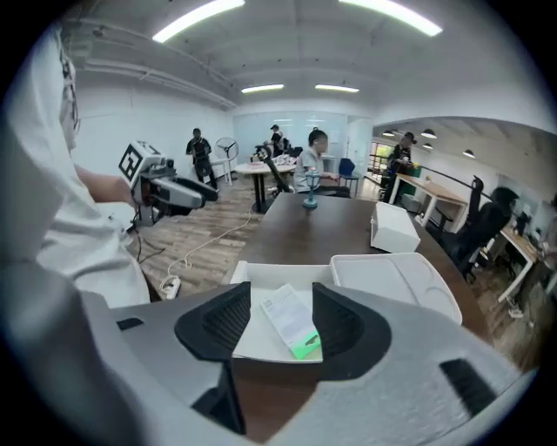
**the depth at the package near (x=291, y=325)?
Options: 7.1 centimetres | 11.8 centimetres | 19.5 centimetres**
19.5 centimetres

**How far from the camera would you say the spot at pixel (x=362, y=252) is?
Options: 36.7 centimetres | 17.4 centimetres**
36.7 centimetres

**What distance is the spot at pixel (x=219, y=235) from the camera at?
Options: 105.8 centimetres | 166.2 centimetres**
166.2 centimetres

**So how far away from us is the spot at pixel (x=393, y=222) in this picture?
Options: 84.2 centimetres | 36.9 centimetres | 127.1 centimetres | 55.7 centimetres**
36.9 centimetres

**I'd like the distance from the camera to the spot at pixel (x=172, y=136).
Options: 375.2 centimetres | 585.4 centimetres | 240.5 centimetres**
240.5 centimetres

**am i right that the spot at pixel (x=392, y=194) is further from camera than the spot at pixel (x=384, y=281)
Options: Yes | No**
Yes

